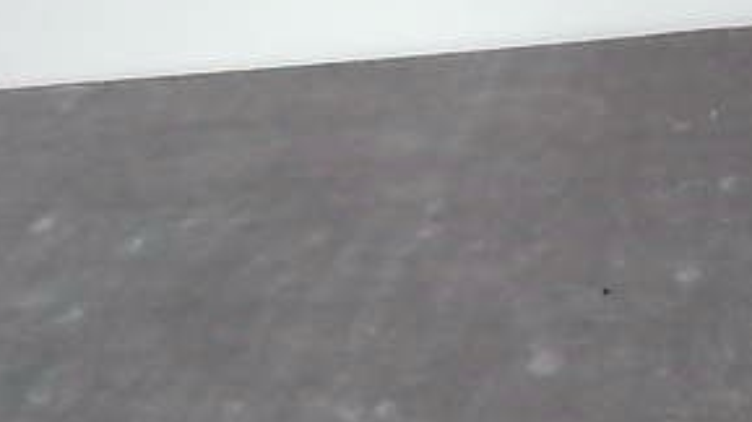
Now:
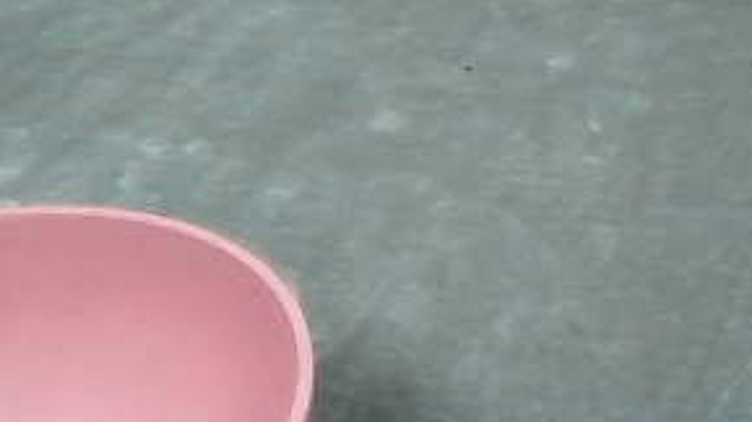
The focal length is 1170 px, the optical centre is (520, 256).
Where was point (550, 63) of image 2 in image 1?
[679, 278]
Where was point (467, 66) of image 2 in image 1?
[604, 288]
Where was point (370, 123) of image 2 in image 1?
[530, 367]
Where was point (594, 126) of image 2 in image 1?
[730, 354]
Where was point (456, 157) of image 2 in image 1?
[613, 403]
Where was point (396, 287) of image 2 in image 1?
out of view
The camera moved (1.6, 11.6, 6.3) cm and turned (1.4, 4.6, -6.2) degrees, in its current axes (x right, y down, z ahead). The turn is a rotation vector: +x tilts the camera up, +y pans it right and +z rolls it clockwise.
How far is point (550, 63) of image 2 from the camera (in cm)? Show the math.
Match in image 1: (679, 278)
Lens distortion: small
Corrected for the turn = (679, 278) rotated by (-1.4, -4.6, 6.2) degrees = (580, 318)
Shift in y = 318 - 63 = 255 px
Pixels from centre = 318 - 256 = 62 px
Depth = (focal length * move down - pixels from centre * move ahead) / shift = (1170 * 11.6 - 62 * 6.3) / 255 = (13572 - 390.6) / 255 = 13181.4 / 255 = 51.7 cm
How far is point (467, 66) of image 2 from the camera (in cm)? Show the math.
Match in image 1: (604, 288)
Lens distortion: small
Corrected for the turn = (604, 288) rotated by (-1.4, -4.6, 6.2) degrees = (505, 320)
Shift in y = 320 - 66 = 254 px
Pixels from centre = 320 - 256 = 64 px
Depth = (focal length * move down - pixels from centre * move ahead) / shift = (1170 * 11.6 - 64 * 6.3) / 254 = (13572 - 403.2) / 254 = 13168.8 / 254 = 51.8 cm
